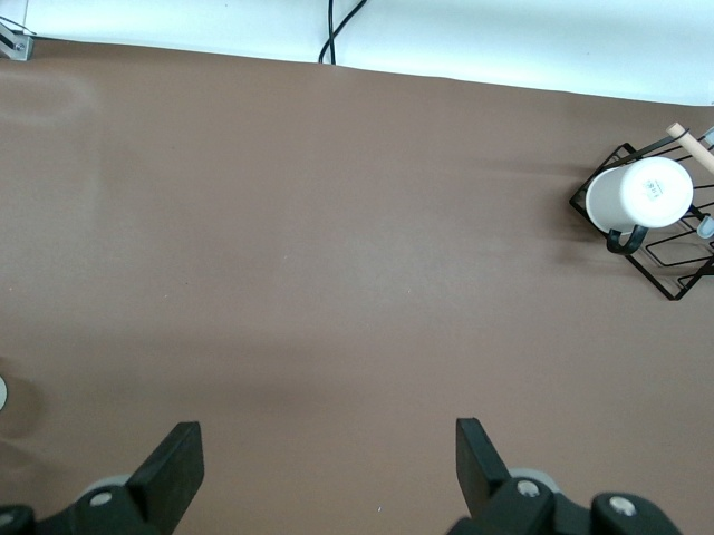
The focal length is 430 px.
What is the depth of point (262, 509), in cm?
62.7
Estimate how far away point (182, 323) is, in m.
0.64
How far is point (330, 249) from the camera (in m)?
0.65
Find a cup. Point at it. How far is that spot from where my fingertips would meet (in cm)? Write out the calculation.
Where the fingertips would meet: at (331, 426), depth ≈ 16.4 cm
Cup: at (643, 195), depth ≈ 51.6 cm
Forward = object depth - fingertip depth = 51.6 - 16.4 = 35.2 cm
Right of the fingertips ≈ 35.3 cm
Down from the fingertips ≈ -14.9 cm
Total distance = √(forward² + right² + down²) = √(35.2² + 35.3² + (-14.9)²) = 52.0 cm
